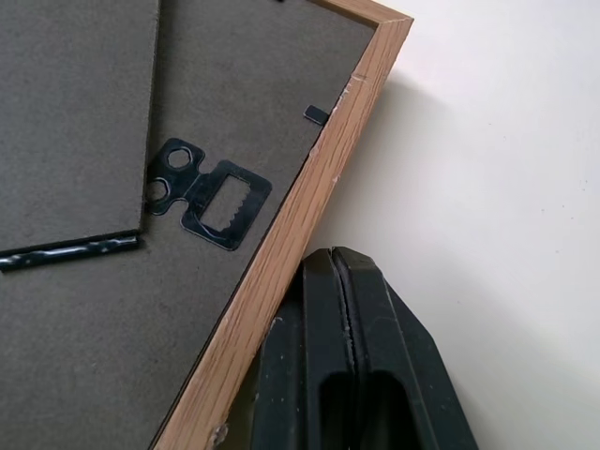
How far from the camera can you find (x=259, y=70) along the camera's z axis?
0.350ft

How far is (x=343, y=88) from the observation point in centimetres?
10.4

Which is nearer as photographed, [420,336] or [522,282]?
[420,336]

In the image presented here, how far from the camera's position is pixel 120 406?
7.2 cm

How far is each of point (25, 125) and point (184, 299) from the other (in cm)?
6.2

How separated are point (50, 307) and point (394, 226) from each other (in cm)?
9.1

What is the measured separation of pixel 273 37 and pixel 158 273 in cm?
7.8

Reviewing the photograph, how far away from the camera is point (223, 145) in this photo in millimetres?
96

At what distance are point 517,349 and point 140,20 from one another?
0.474 feet

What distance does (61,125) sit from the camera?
92 millimetres

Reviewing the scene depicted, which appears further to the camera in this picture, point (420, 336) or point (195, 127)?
point (195, 127)

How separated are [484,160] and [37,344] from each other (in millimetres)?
136

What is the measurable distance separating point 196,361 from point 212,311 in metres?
0.01

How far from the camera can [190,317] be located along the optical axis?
3.04 inches

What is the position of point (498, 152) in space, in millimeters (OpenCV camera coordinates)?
(70, -25, 127)

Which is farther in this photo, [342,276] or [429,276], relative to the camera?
[429,276]

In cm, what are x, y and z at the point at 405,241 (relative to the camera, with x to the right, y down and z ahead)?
(3.3, 0.5, 11.1)

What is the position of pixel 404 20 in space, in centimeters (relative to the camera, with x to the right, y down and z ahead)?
(3.4, -6.4, 11.6)

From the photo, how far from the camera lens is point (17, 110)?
0.09 metres

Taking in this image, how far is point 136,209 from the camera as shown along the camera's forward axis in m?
0.09

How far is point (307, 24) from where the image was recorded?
0.381 feet
